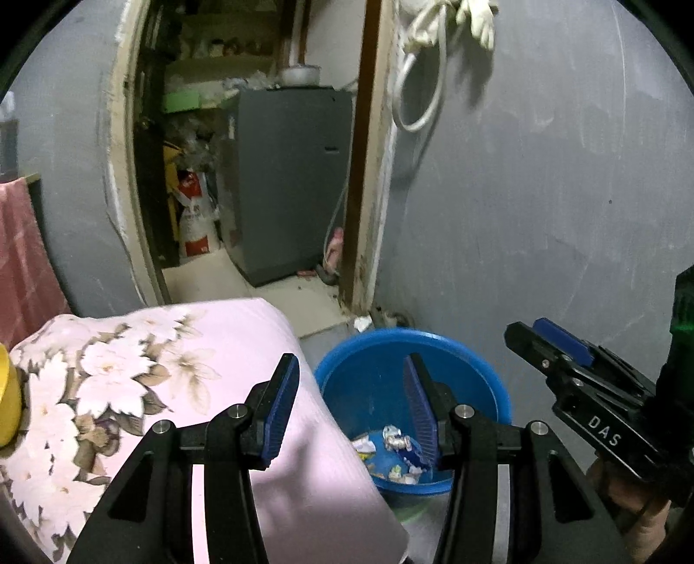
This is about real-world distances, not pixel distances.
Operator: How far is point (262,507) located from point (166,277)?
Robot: About 143.8 centimeters, straight-line.
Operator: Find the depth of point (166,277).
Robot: 119.9 centimeters, roughly.
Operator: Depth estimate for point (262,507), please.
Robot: Estimated at 12.5 centimeters.
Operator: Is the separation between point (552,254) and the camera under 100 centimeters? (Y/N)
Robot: Y.
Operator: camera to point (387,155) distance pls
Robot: Its depth is about 73.1 centimeters.
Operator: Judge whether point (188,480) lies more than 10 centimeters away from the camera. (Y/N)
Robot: N.
